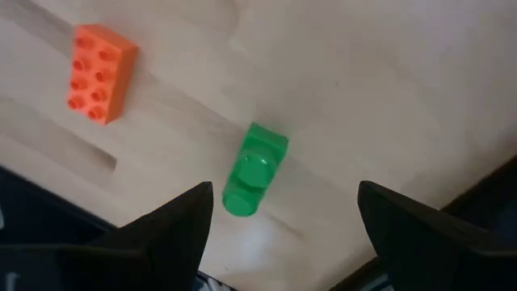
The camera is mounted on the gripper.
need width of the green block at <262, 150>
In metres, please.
Around 0.029 meters across.
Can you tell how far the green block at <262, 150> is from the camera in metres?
I'd say 0.176 meters.
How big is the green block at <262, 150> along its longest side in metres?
0.066 meters.
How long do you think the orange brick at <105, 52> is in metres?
Around 0.065 meters, longest side.
